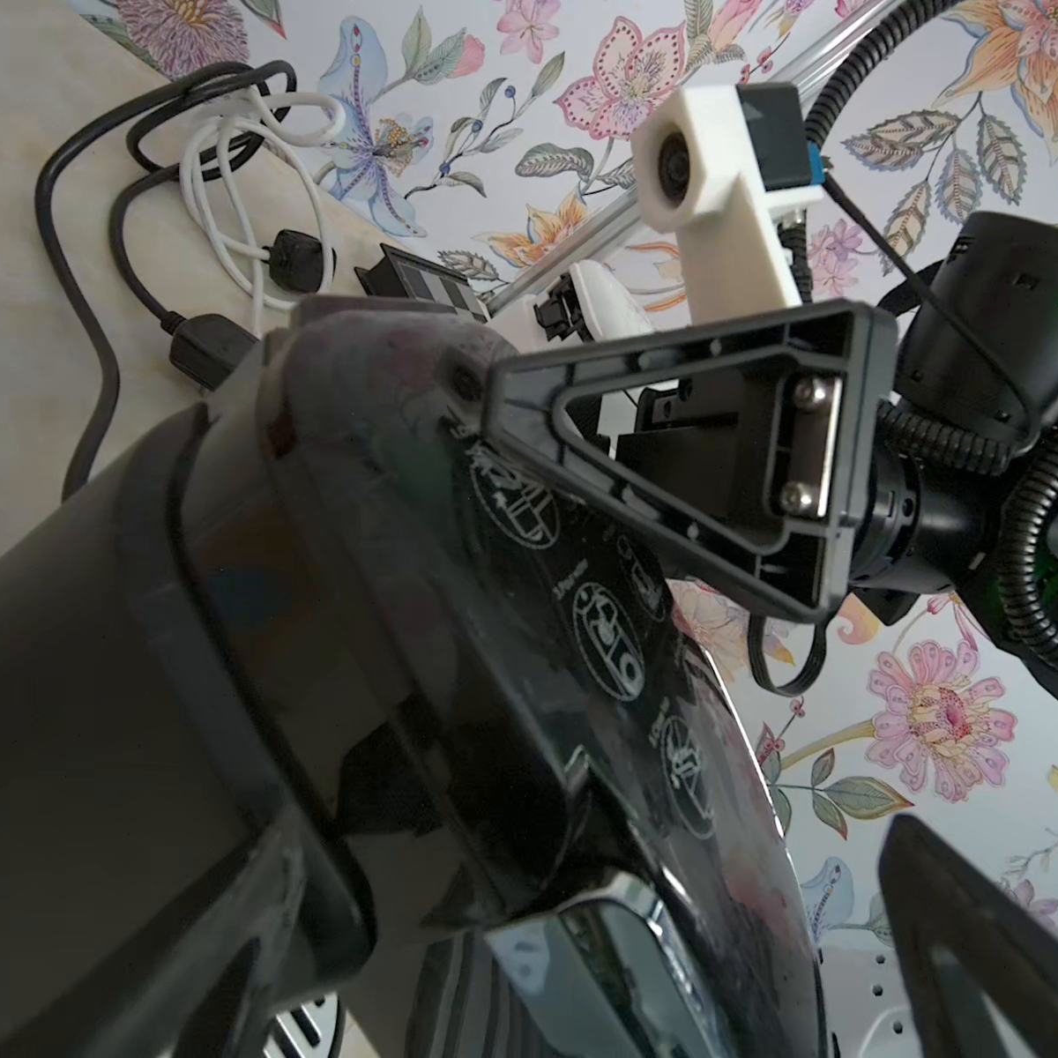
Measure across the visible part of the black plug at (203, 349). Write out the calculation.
Actual span ≈ 3.8 cm
Edge pixels: (185, 373), (227, 319)
Span in the image = √((227 − 185)² + (373 − 319)²) = 68 px
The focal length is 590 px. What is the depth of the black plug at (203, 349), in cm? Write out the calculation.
Depth = focal length × actual span / span in the image = 590 × 3.8 / 68 = 33.0 cm
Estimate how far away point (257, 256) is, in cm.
43.3
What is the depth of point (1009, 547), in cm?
19.2
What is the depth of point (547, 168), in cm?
72.5
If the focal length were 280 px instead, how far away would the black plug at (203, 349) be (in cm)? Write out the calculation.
Depth = focal length × actual span / span in the image = 280 × 3.8 / 68 = 15.6 cm
